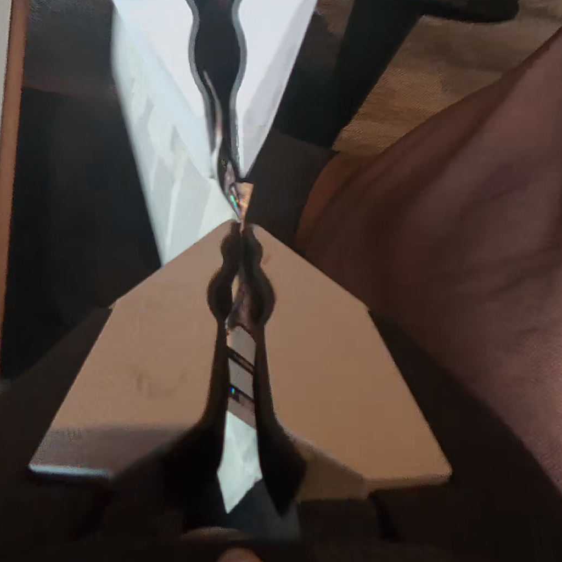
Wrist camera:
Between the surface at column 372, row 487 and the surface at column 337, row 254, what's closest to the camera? The surface at column 372, row 487.
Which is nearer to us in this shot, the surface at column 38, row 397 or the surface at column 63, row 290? The surface at column 38, row 397.
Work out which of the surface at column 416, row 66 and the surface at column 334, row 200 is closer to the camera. The surface at column 334, row 200.
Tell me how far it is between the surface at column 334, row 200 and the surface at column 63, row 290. 6.8 inches.
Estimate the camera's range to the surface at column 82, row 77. 8.6 inches.
